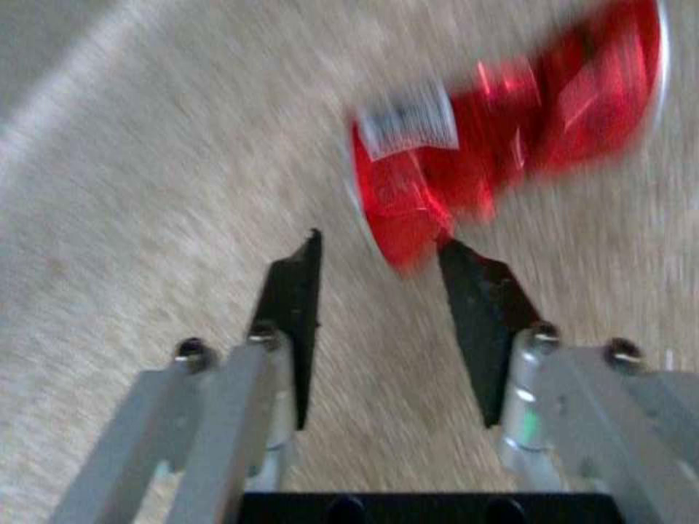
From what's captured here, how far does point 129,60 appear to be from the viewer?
0.24 metres

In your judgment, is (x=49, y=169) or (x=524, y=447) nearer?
(x=524, y=447)

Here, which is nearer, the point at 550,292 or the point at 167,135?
the point at 550,292

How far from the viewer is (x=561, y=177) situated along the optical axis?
0.17m

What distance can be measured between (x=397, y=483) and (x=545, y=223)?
0.11 meters

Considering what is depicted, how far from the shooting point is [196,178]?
0.688 feet

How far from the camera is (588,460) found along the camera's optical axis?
2.60 inches

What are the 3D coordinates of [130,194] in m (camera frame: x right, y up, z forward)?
(-0.135, 0.031, 0.217)

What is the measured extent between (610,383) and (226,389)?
0.243ft

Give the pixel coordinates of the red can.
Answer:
(510, 139)

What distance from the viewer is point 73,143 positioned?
237mm

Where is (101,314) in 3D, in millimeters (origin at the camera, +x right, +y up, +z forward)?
(-143, -23, 202)

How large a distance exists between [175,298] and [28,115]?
174 mm

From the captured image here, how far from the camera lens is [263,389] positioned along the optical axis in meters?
0.07

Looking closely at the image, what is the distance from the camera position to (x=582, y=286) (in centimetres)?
15.7

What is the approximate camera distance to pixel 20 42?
272 mm

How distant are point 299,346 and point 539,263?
0.13 metres

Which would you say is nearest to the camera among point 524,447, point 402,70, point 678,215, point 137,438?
point 137,438
